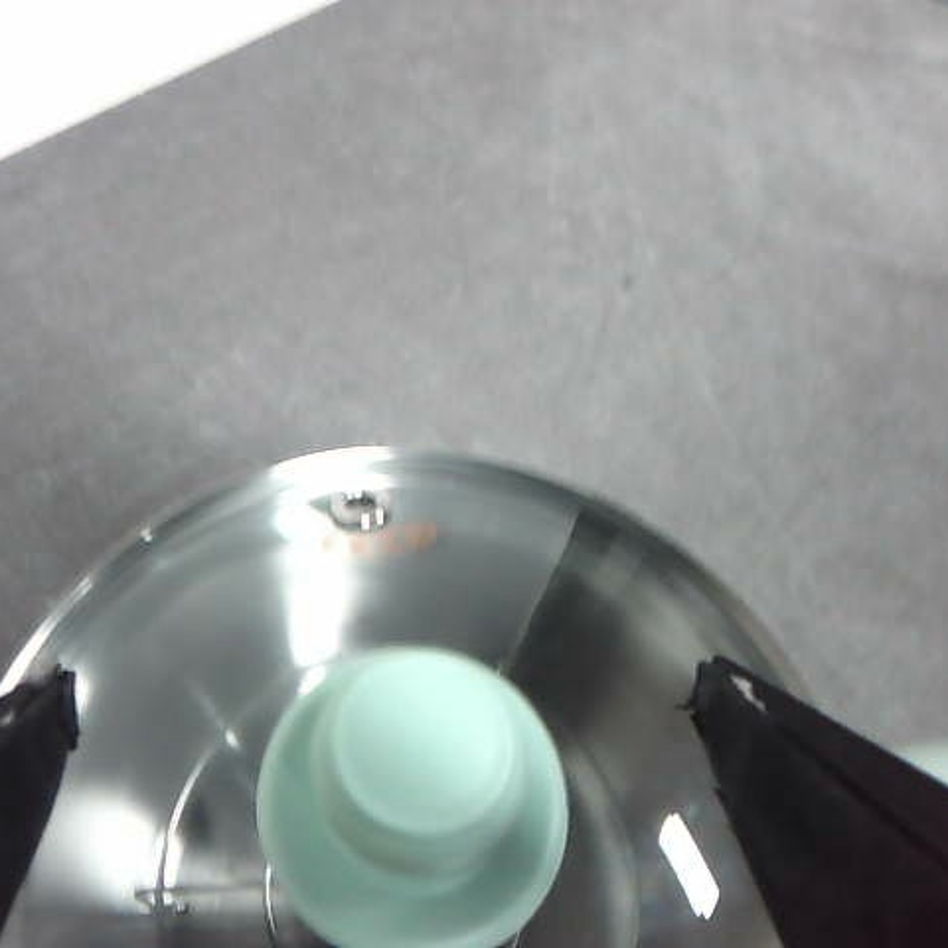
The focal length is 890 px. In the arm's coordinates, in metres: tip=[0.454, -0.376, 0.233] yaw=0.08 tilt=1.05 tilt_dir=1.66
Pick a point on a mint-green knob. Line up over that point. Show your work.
Mint-green knob: pixel (415, 794)
Spot straight below the gripper: (396, 711)
Offset right in the image ≈ 0.003 m
Offset up in the image ≈ -0.010 m
Image right, in the arm's axes = (cos(yaw), sin(yaw)) = (cos(0.08), sin(0.08)) = (0.997, 0.080)
Image up, in the arm's axes = (-sin(yaw), cos(yaw)) = (-0.080, 0.997)
Move = offset right * image right + offset up * image up = 0.003 * (0.997, 0.080) + (-0.010) * (-0.080, 0.997) = (0.004, -0.010) m
Goal = tip + move = (0.454, -0.376) + (0.004, -0.010) = (0.458, -0.386) m
Distance to move = sqrt(0.004^2 + (-0.010)^2) = 0.011 m
Lined up before the move (within 0.02 m)? 0.011 < 0.02, so yes
